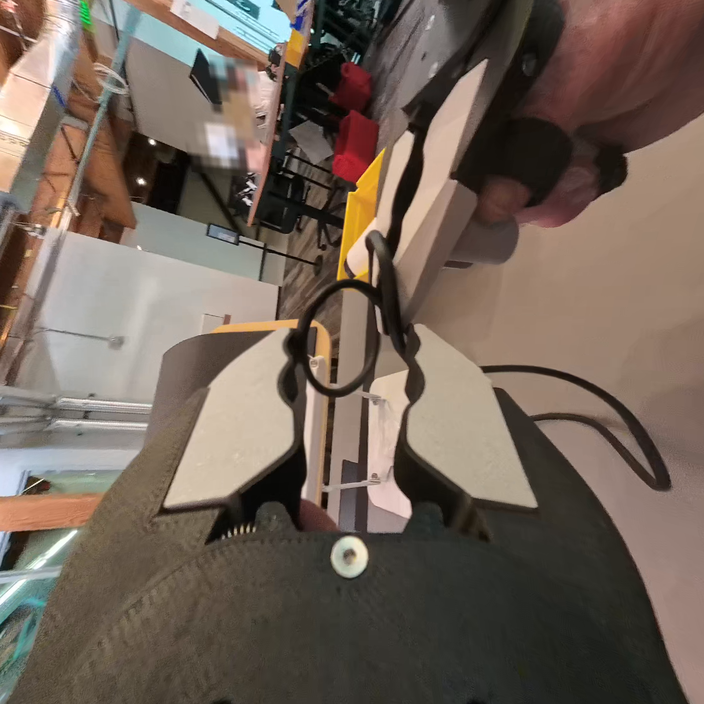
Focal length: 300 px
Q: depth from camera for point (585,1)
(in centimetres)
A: 10.2 cm
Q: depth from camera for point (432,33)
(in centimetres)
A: 13.9 cm
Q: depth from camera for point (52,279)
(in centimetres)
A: 373.7 cm
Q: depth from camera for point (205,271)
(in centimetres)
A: 463.6 cm
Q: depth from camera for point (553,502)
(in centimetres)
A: 6.0 cm
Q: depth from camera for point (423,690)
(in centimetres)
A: 3.7 cm
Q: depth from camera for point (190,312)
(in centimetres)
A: 441.3 cm
